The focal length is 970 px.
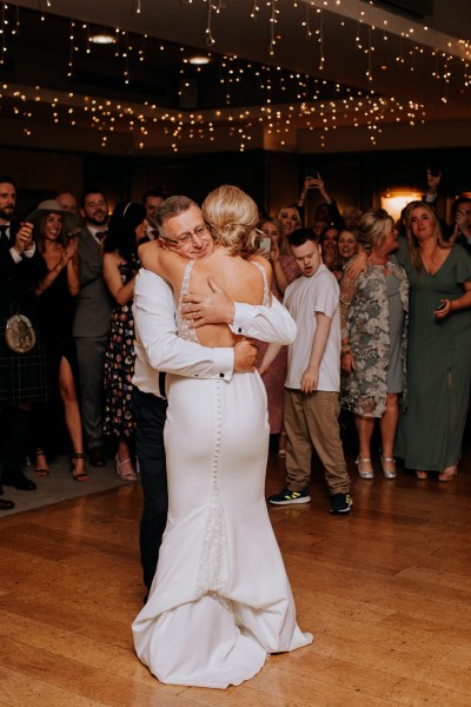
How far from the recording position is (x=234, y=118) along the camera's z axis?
10.6 m

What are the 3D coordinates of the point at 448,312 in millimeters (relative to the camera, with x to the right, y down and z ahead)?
(1204, -230, 5492)

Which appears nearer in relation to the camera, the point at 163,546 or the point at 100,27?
the point at 163,546

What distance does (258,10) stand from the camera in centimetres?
559

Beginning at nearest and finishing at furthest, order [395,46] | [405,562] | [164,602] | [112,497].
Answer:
[164,602] → [405,562] → [112,497] → [395,46]

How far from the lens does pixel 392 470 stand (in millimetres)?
5586

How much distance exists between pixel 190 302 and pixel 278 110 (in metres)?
7.67

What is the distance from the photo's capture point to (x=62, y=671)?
9.74 ft

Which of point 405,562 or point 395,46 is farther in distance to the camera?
point 395,46

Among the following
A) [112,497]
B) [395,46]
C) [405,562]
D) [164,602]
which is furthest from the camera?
[395,46]

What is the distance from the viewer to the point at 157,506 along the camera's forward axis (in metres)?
3.33

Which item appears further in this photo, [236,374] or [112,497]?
[112,497]

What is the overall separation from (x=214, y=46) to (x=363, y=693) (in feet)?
16.3

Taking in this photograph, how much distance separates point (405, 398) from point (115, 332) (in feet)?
5.67

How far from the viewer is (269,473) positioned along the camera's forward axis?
5.68 metres

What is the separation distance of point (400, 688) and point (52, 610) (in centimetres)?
131

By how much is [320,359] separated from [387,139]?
670 cm

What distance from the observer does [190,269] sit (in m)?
2.94

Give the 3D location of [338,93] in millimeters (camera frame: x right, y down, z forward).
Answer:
(1030, -2597, 9695)

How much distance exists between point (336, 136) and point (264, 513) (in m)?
8.74

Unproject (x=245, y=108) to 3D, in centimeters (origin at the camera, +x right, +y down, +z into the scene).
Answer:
(11, -263, 1044)

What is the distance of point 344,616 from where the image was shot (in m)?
3.42

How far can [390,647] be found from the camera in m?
3.14
